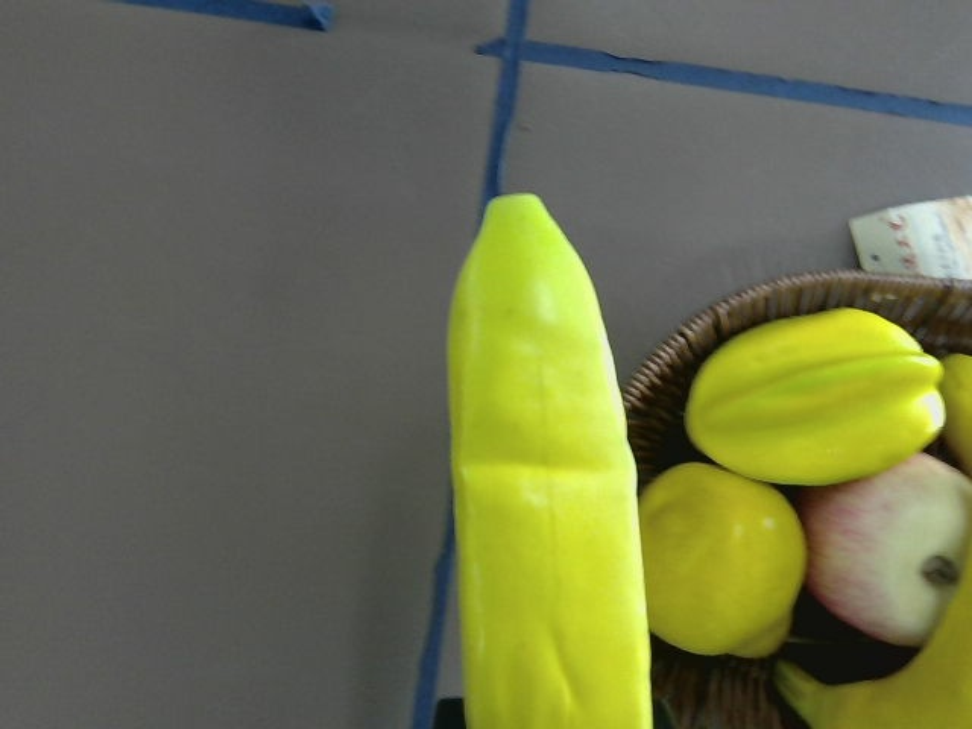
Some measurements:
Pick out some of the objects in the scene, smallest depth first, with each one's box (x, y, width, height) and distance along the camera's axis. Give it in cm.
- yellow lemon: [639, 463, 167, 195], 26.9 cm
- red apple: [797, 453, 175, 192], 27.0 cm
- brown wicker basket: [624, 270, 348, 459], 32.4 cm
- white printed box: [849, 196, 123, 83], 33.7 cm
- blue tape: [483, 0, 46, 208], 34.3 cm
- blue tape: [477, 38, 495, 88], 34.4 cm
- blue tape: [412, 498, 44, 231], 34.8 cm

